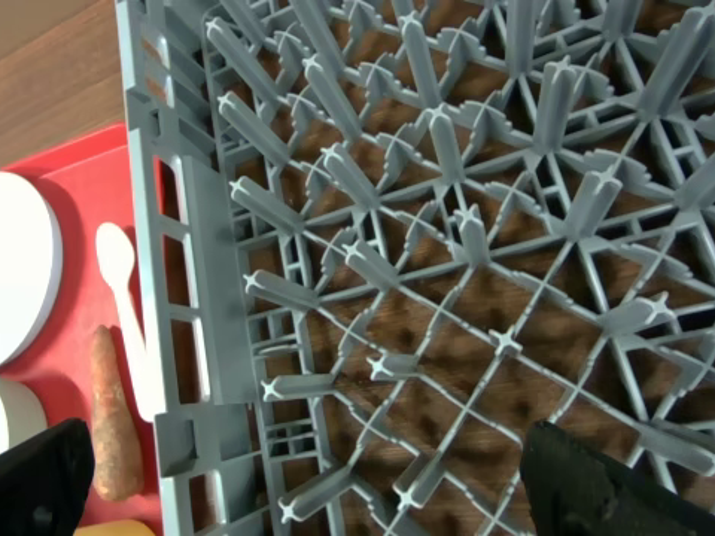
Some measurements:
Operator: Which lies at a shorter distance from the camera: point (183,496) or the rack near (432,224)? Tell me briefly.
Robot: Between point (183,496) and the rack near (432,224), the one more in the foreground is point (183,496).
